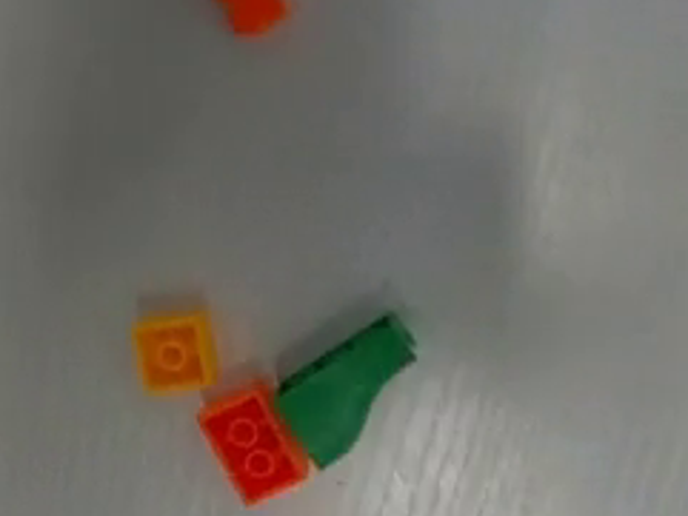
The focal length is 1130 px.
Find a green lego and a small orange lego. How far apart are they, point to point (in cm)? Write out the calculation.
Green lego: at (326, 400), depth ≈ 24.2 cm
Small orange lego: at (172, 343), depth ≈ 24.5 cm
Gap in the image plane ≈ 3.6 cm
Depth gap = 24.5 − 24.2 = 0.3 cm
Total distance = √(gap in the image plane² + depth gap²) = √(3.6² + 0.3²) = 3.6 cm
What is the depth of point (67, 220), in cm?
24.7
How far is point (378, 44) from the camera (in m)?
0.232
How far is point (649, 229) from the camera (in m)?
0.238
